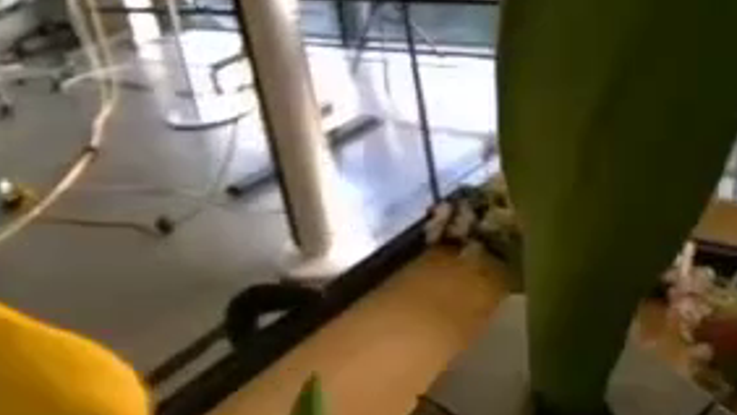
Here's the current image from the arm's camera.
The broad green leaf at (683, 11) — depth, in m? About 0.064 m from the camera.
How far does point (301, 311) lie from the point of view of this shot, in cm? The depth is 71.6 cm.
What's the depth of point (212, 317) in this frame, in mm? Its depth is about 2607 mm.
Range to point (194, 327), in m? 2.576 m from the camera.
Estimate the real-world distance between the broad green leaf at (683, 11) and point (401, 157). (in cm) Straight line: 347.7 cm.
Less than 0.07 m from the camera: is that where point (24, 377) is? No
